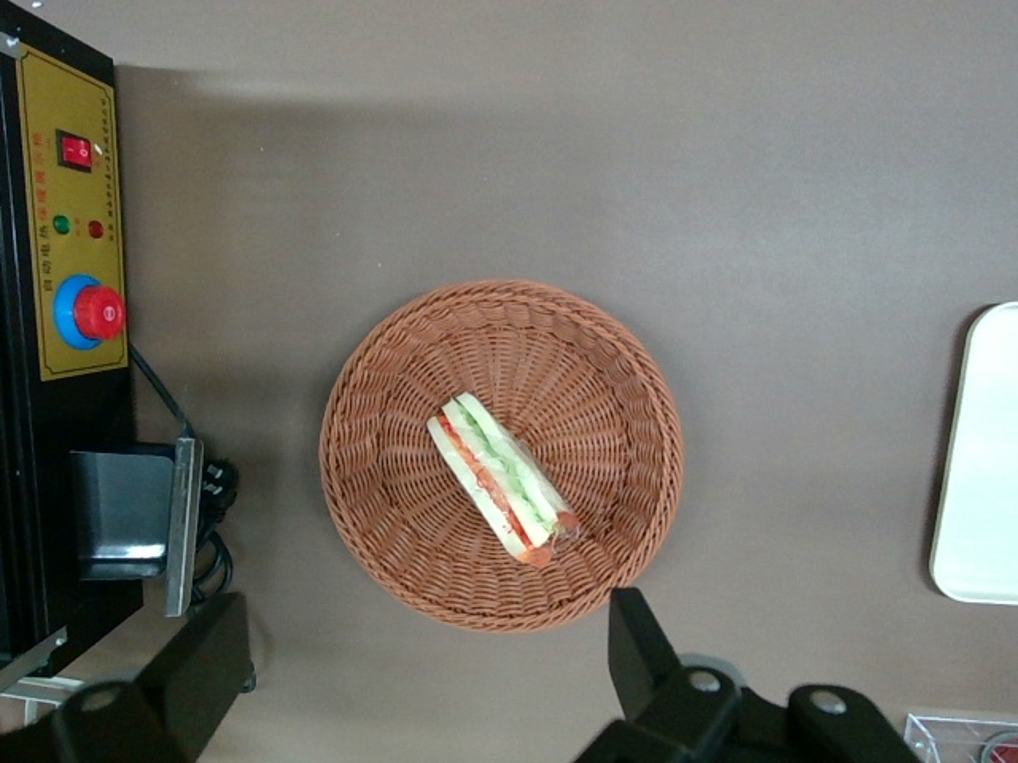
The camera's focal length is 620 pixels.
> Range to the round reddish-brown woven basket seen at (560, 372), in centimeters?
52.5 cm.
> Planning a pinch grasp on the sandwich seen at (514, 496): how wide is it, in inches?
2.2 in.
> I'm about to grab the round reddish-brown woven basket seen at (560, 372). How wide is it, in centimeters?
29.2 cm.
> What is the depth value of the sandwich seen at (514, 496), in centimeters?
44.7 cm.
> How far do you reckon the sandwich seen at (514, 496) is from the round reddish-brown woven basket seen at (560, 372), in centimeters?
12.7 cm.
